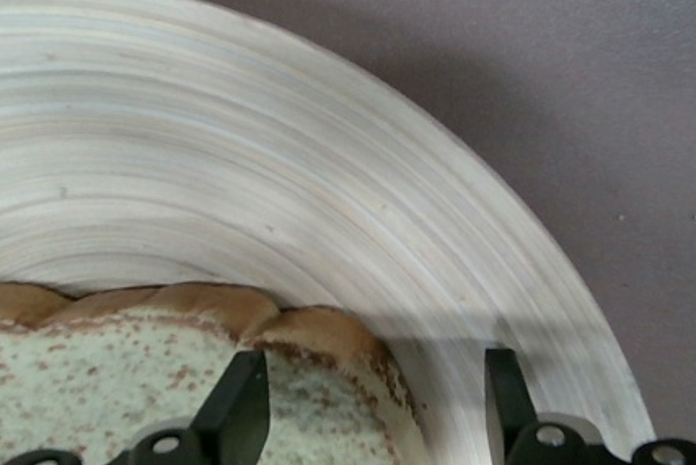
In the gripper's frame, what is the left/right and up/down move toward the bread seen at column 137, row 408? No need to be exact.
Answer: 0.06 m to the left / 0.01 m down
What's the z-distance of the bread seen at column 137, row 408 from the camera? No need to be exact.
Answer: around 0.16 m
